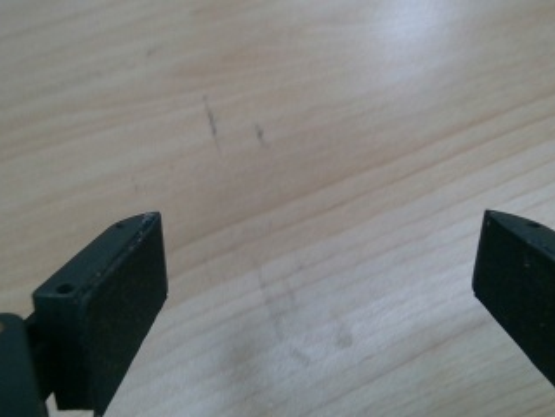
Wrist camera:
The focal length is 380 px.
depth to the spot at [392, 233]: 149 millimeters.
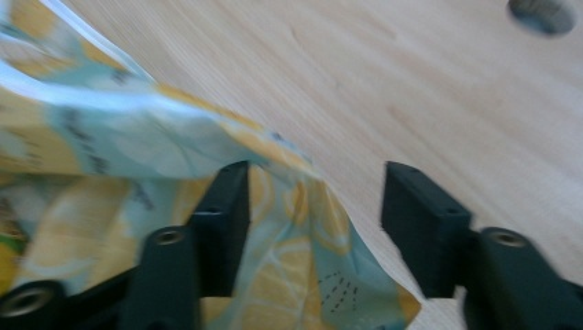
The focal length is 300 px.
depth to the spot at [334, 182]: 168 millimeters.
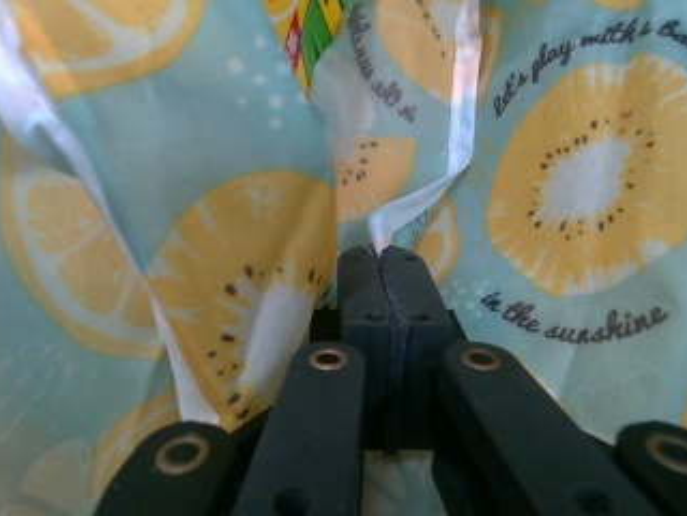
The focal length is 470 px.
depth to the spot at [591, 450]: 52 millimeters.
